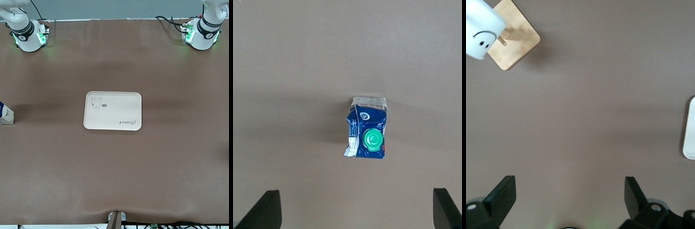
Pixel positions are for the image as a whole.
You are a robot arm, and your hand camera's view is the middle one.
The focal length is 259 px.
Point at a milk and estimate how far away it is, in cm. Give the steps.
Pixel: (368, 136)
Endpoints: (348, 126), (384, 128)
Span in the image = sqrt((384 - 348)^2 + (128 - 126)^2) = 36 px
Real span ≈ 5.8 cm
Distance = focal length * real span / span in the image = 259 * 5.8 / 36 = 41.7 cm
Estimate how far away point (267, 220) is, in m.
0.13
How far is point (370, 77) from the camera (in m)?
0.60
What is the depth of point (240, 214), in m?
0.65
